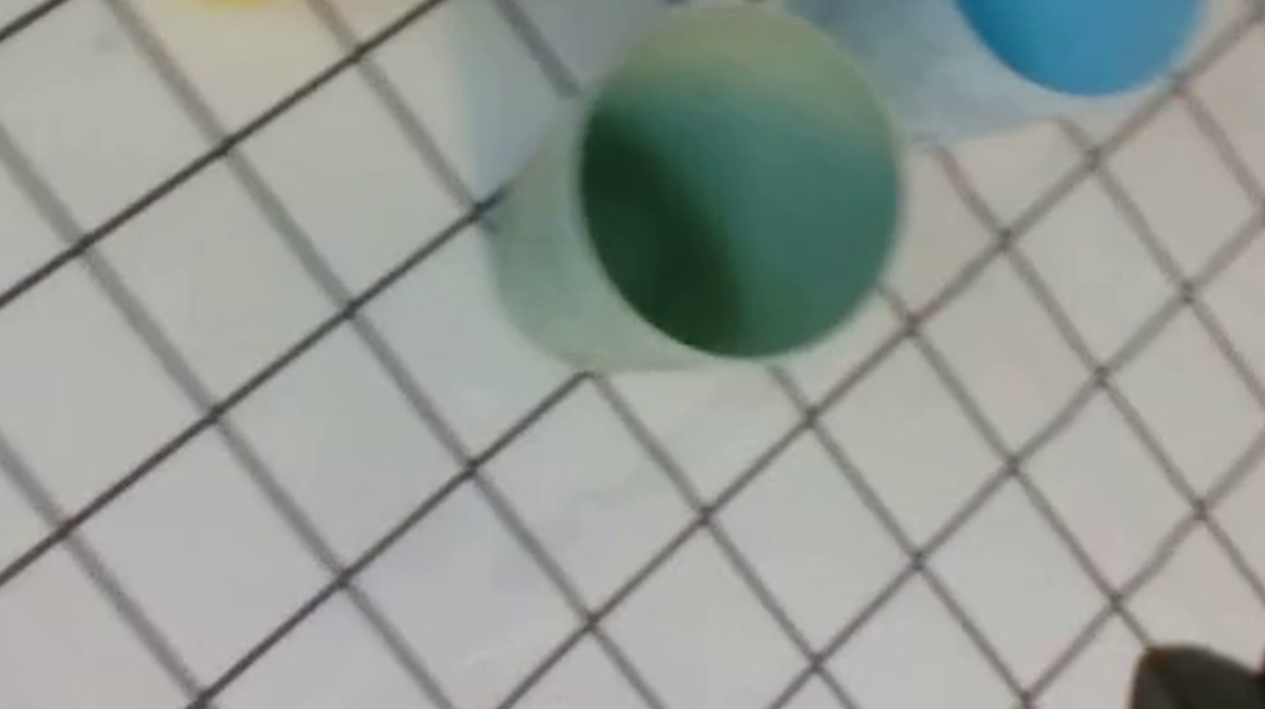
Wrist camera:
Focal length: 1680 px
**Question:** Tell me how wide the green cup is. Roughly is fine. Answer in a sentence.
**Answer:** To grasp the green cup, the gripper must open about 91 mm.

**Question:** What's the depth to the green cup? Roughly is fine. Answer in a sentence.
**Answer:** The green cup has a depth from the camera of 414 mm.

